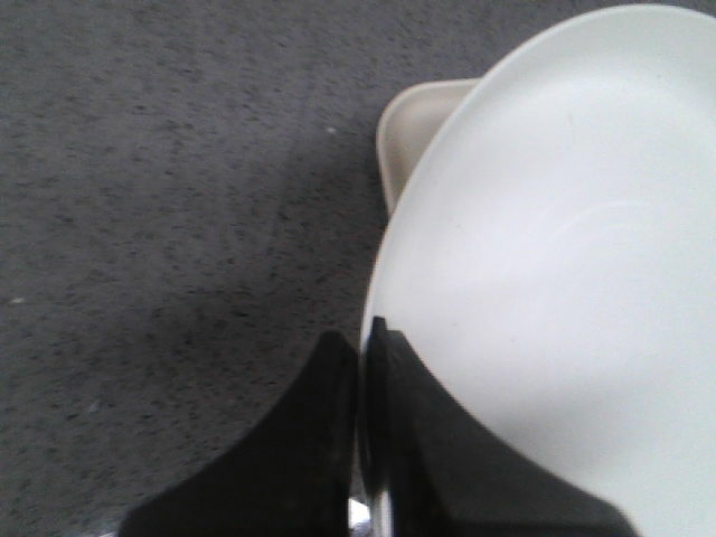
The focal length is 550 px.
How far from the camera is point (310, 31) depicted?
0.292 meters

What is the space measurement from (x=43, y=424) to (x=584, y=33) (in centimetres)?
24.3

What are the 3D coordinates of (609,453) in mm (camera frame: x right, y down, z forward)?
(75, 63, 166)

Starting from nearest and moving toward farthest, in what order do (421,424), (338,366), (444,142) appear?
(421,424), (338,366), (444,142)

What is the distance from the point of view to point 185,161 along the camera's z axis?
263 millimetres

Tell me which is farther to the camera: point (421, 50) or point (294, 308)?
point (421, 50)

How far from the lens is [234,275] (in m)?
0.253

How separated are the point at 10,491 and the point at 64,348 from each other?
0.058 metres

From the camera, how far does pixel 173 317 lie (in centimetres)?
24.5

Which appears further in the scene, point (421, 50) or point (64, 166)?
point (421, 50)

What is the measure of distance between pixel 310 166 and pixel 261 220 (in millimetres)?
38

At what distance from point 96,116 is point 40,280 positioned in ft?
0.262

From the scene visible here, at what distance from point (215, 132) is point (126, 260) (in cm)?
7.4

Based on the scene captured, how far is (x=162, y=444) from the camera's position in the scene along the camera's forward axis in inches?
9.10

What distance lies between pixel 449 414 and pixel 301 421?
2.2 centimetres

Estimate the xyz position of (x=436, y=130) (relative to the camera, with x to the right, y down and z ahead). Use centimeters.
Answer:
(4.1, -5.9, 28.8)

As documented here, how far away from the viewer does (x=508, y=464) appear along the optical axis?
0.069 metres

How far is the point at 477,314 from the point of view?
0.503 ft

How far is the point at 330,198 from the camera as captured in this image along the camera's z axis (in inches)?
10.67

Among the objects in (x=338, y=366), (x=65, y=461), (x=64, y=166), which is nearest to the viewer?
(x=338, y=366)

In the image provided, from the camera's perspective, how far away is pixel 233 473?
66 millimetres

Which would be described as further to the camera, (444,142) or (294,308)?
(294,308)

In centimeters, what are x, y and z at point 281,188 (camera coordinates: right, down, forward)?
(-3.8, -2.7, 26.8)
